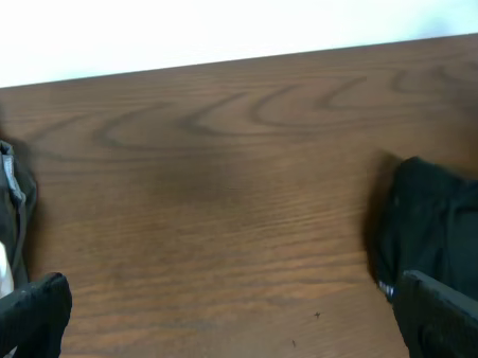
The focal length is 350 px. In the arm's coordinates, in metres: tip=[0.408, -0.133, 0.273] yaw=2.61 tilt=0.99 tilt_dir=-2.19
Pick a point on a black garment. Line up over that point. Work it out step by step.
Black garment: at (458, 220)
Spot straight below the gripper: (193, 345)
Offset right in the picture ≈ 0.270 m
Offset up in the picture ≈ 0.116 m
Picture right, in the arm's axes = (cos(yaw), sin(yaw)) = (cos(2.61), sin(2.61)) = (-0.862, 0.507)
Picture up, in the arm's axes = (-sin(yaw), cos(yaw)) = (-0.507, -0.862)
Move = offset right × picture right + offset up × picture up = 0.270 × (-0.862, 0.507) + 0.116 × (-0.507, -0.862) = (-0.292, 0.037) m
Target = tip + move = (0.408, -0.133) + (-0.292, 0.037) = (0.116, -0.096) m
Length of the move = √((-0.292)² + 0.037²) = 0.294 m
Lined up before the move (within 0.02 m)? 0.294 ≥ 0.02, so no
